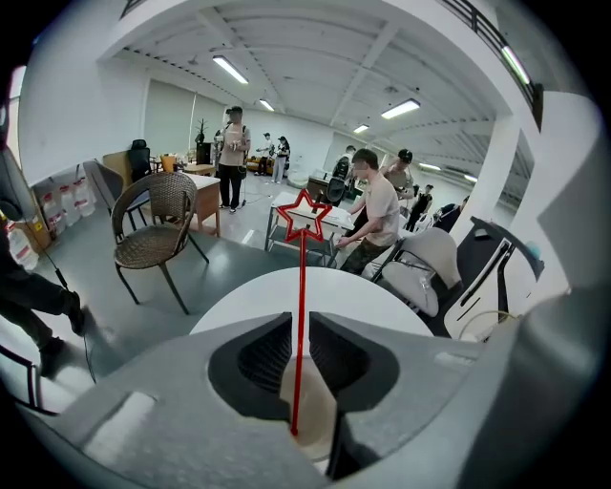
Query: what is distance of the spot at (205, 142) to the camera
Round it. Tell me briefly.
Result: 3.3 m.
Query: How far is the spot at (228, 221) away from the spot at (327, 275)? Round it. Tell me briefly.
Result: Best guess: 2.2 m.
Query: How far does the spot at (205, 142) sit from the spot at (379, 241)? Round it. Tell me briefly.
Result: Best guess: 5.1 m.
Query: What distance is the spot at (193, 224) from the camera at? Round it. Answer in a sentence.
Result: It's roughly 1.4 m from the lens.
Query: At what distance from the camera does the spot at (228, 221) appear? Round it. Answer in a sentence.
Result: It's roughly 2.2 m from the lens.
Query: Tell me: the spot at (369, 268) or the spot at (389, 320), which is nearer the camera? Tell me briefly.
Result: Closer: the spot at (389, 320)
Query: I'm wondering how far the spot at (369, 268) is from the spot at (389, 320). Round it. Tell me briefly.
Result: Approximately 1.8 m.
